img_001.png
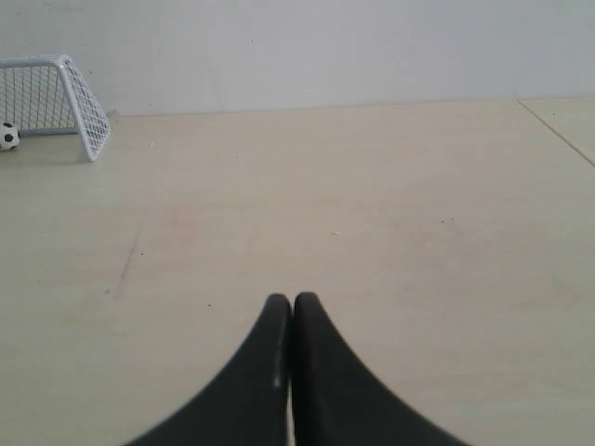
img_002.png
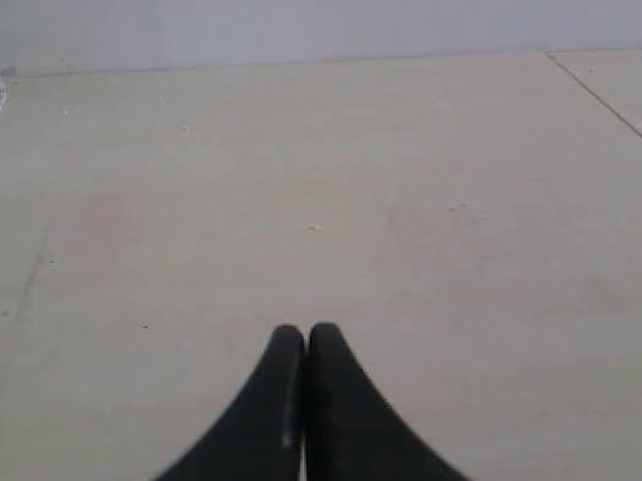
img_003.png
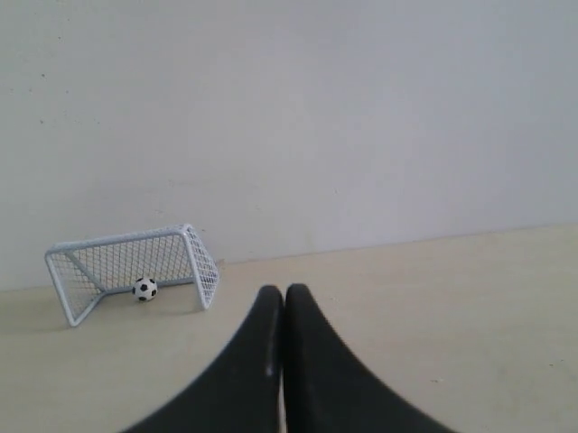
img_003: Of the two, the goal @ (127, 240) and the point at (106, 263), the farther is the point at (106, 263).
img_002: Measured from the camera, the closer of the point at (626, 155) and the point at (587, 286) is the point at (587, 286).
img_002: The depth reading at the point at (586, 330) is 14.1 inches.
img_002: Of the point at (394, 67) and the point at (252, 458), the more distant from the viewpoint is the point at (394, 67).
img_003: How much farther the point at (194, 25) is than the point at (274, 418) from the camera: 22.9 inches.
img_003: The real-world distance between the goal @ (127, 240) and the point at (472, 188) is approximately 20.1 inches.
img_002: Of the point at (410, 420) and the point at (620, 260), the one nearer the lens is the point at (410, 420).
